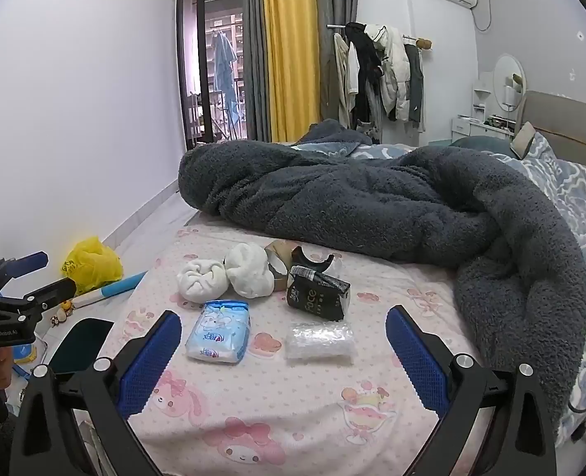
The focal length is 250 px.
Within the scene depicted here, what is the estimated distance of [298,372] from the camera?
0.22m

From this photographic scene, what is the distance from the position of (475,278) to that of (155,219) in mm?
1847

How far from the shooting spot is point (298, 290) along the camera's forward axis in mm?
284

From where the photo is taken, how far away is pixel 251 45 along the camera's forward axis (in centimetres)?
160.3

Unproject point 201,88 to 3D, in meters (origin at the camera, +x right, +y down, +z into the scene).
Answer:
(-0.886, -1.465, 2.055)

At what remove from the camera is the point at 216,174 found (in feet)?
1.48

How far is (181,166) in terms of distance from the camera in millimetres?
468

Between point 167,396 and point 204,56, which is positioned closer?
point 167,396

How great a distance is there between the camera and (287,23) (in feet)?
4.97

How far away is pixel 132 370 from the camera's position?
0.208ft

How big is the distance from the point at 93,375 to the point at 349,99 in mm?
2007

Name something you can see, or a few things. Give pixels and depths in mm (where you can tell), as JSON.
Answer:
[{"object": "cardboard tape roll", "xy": [277, 261], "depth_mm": 321}, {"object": "fluffy dark grey blanket", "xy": [366, 201], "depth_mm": 392}, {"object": "clear crumpled plastic wrapper", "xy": [321, 339]}, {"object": "pink cartoon-print sheet", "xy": [275, 403], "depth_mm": 186}, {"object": "torn black scrap", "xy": [313, 267]}, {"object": "blue-and-white tissue pack", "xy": [220, 331], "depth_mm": 235}]

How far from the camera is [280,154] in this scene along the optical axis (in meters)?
0.49

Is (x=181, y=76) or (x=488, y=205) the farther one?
(x=181, y=76)

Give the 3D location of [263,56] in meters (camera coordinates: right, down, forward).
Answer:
(-0.224, -1.462, 1.658)

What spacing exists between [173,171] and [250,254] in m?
2.18

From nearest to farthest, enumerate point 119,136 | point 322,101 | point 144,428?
1. point 144,428
2. point 119,136
3. point 322,101

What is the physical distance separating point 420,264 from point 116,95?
1.84 meters
